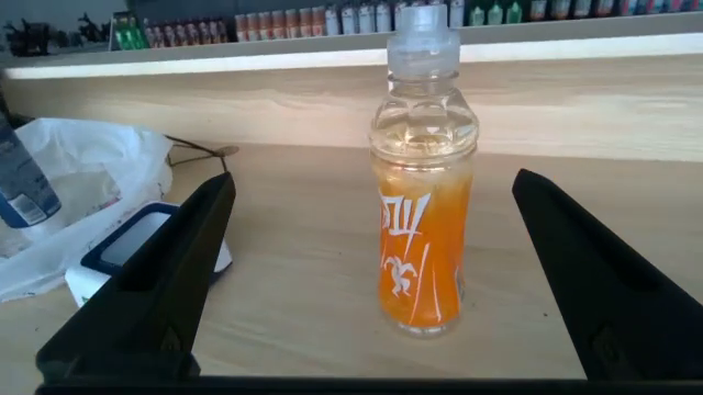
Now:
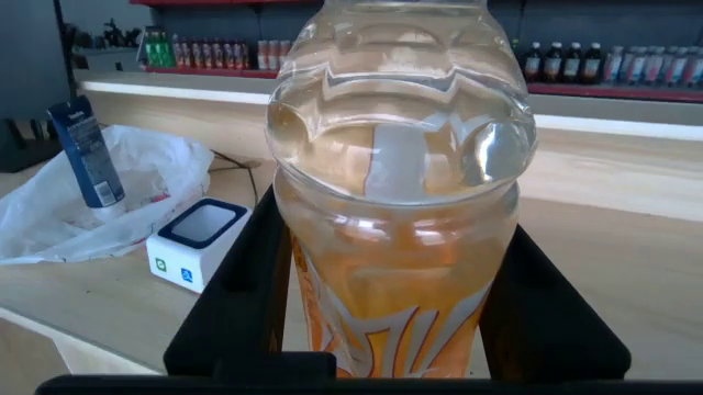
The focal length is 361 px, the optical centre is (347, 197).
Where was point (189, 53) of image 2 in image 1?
[163, 37]
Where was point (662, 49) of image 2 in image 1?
out of view
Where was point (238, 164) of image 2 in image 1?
[211, 151]
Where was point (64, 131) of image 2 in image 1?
out of view
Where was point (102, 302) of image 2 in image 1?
[2, 371]
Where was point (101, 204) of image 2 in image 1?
[26, 223]
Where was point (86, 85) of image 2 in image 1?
[14, 73]
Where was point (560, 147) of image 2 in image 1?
[627, 84]
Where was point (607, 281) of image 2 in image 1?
out of view
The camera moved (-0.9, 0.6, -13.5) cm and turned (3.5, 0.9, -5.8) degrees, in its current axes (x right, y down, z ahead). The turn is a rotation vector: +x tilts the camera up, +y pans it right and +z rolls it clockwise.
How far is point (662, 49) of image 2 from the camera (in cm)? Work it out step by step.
Same point in image 1: out of view, so can't triangulate
Depth by eye: about 147.4 cm
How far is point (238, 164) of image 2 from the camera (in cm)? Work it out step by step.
Same point in image 1: (211, 151)
Lens distortion: small
Corrected for the turn = (211, 151) rotated by (-3.5, -0.9, 5.8) degrees = (210, 159)
Parallax in x = 210 - 238 = -28 px
Pixels from centre = 210 - 347 = -137 px
Depth = (focal length * move right - pixels from centre * move ahead) / parallax = (361 * (-0.9) - (-137) * (-13.5)) / (-28) = (-324.9 - 1849.5) / (-28) = -2174.4 / (-28) = 77.7 cm
